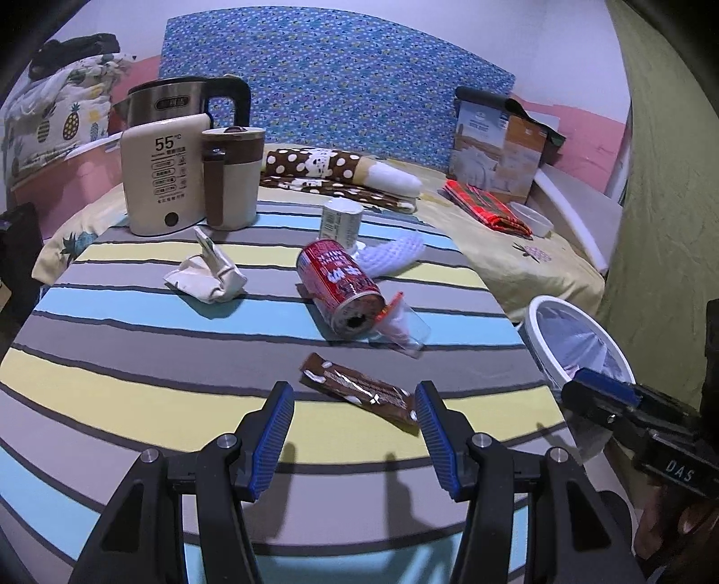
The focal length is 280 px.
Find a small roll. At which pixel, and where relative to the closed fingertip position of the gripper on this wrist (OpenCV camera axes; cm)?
(340, 220), offset (-1.8, -14.1, 17.1)

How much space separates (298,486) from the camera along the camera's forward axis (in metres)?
0.134

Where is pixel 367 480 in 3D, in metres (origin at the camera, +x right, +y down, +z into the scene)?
(0.007, 0.100, 0.145)

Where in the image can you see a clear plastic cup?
[402,327]

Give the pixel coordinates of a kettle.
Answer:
(178, 106)

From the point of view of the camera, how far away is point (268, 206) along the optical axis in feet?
1.358

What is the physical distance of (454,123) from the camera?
4.015ft

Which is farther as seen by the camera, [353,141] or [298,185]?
[353,141]

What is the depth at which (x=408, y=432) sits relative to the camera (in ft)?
0.579

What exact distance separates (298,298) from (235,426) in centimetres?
13.7

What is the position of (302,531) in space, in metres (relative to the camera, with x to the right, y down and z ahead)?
(-0.029, 0.117, 0.114)

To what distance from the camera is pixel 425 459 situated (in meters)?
0.162

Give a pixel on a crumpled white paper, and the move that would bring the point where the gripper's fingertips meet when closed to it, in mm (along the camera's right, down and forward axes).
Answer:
(207,275), offset (-137, -71, 96)

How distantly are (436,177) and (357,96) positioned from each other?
602 mm

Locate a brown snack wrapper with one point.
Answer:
(360, 389)

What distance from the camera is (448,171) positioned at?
4.653 feet

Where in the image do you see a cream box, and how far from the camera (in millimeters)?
[164, 180], 259 millimeters

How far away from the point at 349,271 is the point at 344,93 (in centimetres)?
135.5

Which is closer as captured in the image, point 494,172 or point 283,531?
point 283,531

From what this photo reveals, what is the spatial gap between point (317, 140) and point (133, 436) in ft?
4.782

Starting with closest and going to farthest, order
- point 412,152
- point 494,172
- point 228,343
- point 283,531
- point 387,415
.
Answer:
point 283,531 < point 387,415 < point 228,343 < point 494,172 < point 412,152

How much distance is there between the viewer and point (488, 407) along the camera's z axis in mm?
203

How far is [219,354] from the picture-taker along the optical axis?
0.629 ft
